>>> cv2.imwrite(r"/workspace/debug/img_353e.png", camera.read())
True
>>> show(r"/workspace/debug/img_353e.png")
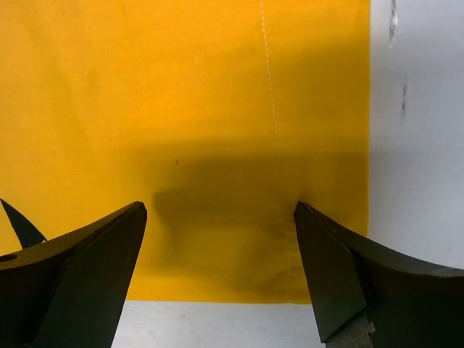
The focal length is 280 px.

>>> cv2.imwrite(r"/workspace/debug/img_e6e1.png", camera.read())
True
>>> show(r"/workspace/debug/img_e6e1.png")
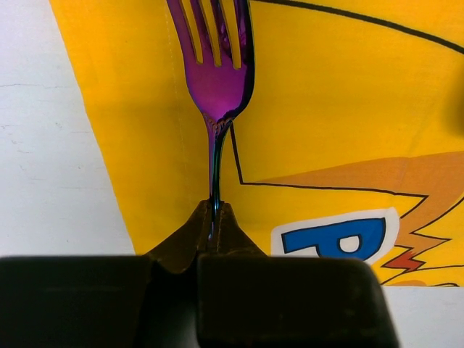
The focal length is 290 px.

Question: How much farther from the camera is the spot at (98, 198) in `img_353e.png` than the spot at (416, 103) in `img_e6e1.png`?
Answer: 4.2 cm

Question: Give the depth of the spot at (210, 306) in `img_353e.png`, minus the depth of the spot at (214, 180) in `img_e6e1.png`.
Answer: 4.4 cm

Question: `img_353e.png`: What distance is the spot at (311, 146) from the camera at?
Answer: 13.5 cm

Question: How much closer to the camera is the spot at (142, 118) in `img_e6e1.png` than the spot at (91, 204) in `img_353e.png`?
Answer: 3.4 cm

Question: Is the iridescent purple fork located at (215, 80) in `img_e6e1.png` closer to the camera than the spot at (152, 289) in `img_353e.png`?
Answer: Yes

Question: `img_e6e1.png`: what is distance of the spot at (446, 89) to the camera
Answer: 12.0 cm

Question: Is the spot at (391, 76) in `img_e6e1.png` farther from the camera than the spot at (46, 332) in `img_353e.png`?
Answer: Yes

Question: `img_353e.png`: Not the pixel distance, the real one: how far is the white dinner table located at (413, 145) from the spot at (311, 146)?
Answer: 4.5 cm

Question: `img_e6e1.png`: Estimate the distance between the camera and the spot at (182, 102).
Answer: 12.9 cm

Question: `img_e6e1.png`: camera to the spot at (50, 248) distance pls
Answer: 21.2 cm

